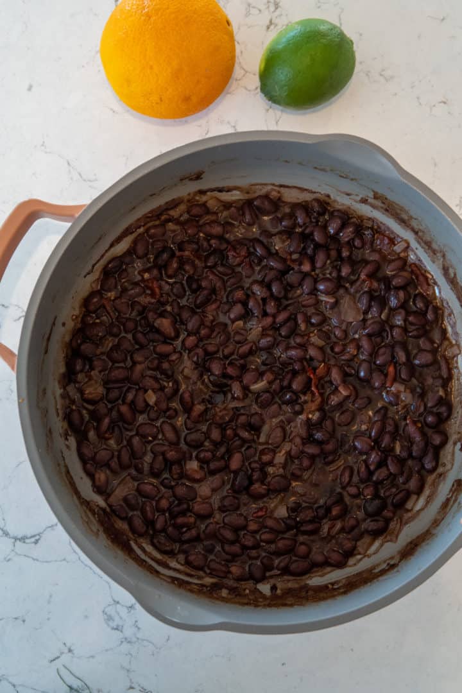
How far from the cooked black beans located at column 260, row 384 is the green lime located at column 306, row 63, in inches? 7.6in
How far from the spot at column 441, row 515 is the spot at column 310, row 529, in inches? 3.2in
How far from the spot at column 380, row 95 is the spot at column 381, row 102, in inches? 0.2in
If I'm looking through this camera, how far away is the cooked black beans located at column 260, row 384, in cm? 63.6cm
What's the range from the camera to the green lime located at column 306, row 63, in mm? 599mm
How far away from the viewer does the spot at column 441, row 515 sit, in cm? 63.3cm
